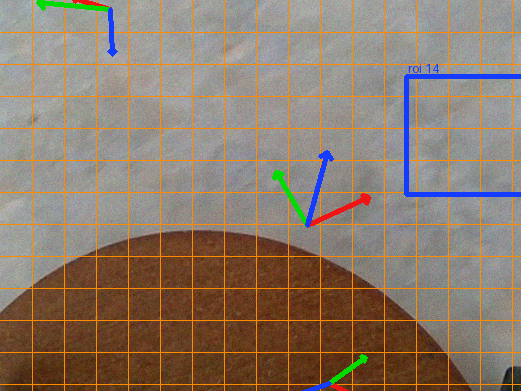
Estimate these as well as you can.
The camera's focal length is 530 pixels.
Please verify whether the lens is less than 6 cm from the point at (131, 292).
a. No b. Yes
a

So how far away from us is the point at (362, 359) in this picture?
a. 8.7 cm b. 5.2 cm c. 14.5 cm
a

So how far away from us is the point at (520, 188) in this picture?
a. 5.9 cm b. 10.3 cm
b

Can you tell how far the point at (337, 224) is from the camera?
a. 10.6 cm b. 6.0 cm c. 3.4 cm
a

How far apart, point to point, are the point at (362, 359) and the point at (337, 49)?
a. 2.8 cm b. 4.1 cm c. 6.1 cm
c

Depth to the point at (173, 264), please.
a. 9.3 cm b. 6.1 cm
a

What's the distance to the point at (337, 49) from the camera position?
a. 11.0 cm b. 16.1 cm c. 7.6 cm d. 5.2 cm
a

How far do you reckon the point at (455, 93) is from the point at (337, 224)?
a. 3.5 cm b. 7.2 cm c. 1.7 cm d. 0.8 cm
a

